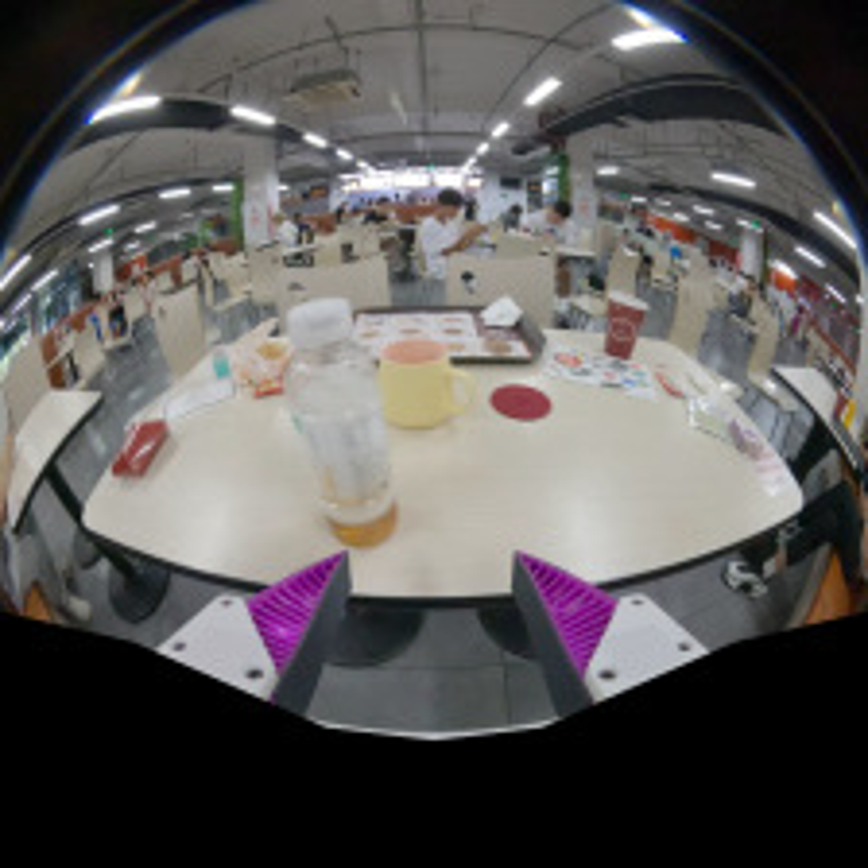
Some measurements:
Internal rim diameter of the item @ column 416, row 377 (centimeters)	7.5 cm
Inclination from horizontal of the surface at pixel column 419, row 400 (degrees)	84°
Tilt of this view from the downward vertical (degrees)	51°
